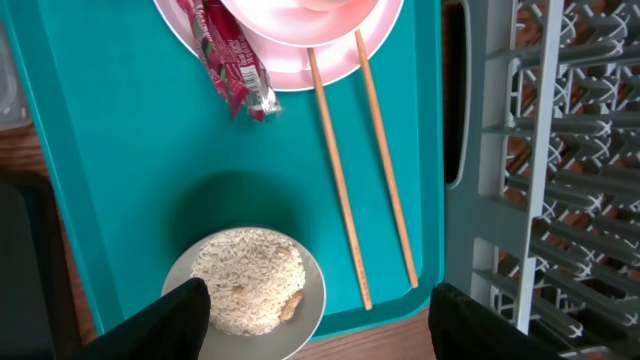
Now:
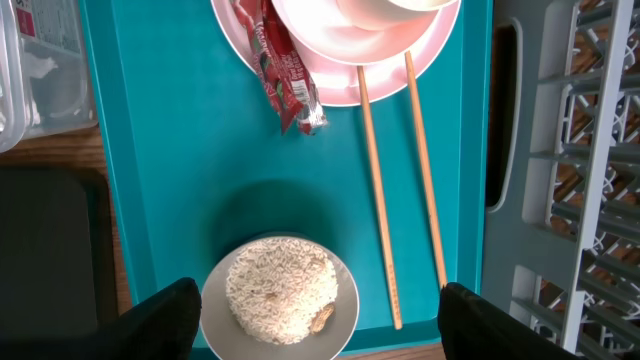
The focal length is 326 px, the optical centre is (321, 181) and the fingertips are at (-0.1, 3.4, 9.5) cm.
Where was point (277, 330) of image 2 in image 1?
[247, 322]
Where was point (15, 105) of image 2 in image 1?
out of view
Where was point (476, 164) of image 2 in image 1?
[433, 142]
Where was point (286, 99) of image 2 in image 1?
[230, 85]
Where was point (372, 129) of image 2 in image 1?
[327, 113]
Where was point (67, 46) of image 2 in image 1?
out of view
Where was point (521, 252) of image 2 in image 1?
[479, 225]
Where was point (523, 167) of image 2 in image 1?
[477, 143]
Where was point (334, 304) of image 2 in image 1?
[302, 291]
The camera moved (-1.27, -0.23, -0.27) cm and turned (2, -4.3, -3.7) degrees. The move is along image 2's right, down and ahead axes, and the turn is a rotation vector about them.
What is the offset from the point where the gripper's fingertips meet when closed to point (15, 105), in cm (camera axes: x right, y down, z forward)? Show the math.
Match in image 1: out of view, so can't triangulate
Depth ≈ 15.6 cm
Right of the camera ≈ -14.8 cm
Down from the camera ≈ -3.7 cm
Offset = (right, down, depth) − fingertips = (-14.8, -3.7, 15.6) − (-0.1, 3.4, 9.5) = (-14.7, -7.1, 6.1) cm
Between the fingers? no
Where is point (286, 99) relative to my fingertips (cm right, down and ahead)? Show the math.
Match in image 1: (230, 85)
Lens distortion: small
Without the rotation = (230, 85) rotated by (-2, 4.3, 3.7) degrees = (262, 94)
Disparity in x = 262 − 286 = -24 px
Pixels from centre = 262 − 321 = -59 px
Depth = (focal length × move right − pixels from centre × move ahead) ÷ disparity = (326 × (-1.27) − (-59) × (-0.27)) ÷ (-24) = (-414.02 − 15.93) ÷ (-24) = -429.95 ÷ (-24) = 17.9 cm
Right of the camera = (x − centre x) × depth ÷ focal length = (286 − 321) × 17.9 ÷ 326 = -1.9 cm
Down from the camera = (y − centre y) × depth ÷ focal length = (99 − 181) × 17.9 ÷ 326 = -4.5 cm
Offset = (right, down, depth) − fingertips = (-1.9, -4.5, 17.9) − (-0.1, 3.4, 9.5) = (-1.8, -7.9, 8.4) cm
Between the fingers? no
